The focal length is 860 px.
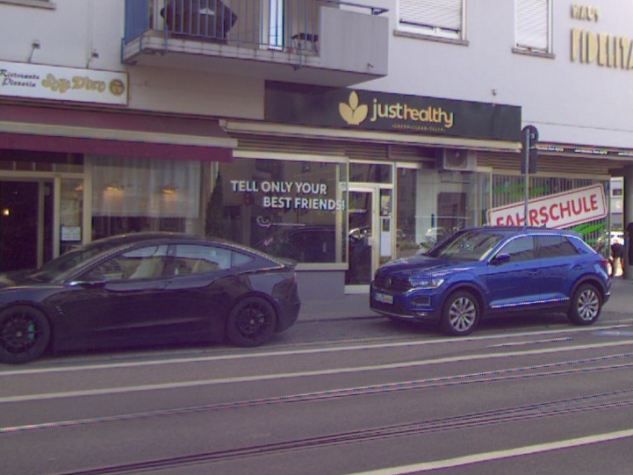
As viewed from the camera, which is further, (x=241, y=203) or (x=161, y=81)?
(x=241, y=203)

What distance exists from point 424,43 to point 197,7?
15.7ft

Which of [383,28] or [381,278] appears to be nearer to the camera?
[381,278]

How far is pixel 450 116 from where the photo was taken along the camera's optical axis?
1755 cm

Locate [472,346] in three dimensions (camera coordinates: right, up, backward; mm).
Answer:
(1945, -1284, -10619)

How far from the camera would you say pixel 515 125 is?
53.4ft

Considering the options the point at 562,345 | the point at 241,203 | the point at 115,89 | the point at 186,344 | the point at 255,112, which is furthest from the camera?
the point at 241,203

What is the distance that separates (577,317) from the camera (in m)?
14.0

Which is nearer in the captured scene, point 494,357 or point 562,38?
point 494,357

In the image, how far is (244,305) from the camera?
454 inches

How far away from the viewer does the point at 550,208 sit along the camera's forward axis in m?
20.9

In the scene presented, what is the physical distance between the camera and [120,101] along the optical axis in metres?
14.5

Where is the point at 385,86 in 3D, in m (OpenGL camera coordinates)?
(1.38, 2.86, -16.86)

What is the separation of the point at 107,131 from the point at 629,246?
14.9 m

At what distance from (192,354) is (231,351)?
497 millimetres

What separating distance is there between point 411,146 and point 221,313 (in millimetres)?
8441

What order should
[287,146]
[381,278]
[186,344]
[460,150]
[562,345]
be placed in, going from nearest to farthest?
[562,345], [186,344], [381,278], [287,146], [460,150]

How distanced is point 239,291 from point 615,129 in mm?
12062

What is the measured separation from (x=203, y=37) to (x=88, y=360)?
5.78 m

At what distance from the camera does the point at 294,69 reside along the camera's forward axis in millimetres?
15308

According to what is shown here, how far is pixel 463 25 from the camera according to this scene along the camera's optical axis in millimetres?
17684

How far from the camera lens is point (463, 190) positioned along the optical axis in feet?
65.9

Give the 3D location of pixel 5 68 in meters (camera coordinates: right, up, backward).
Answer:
(-4.78, 2.52, -13.61)
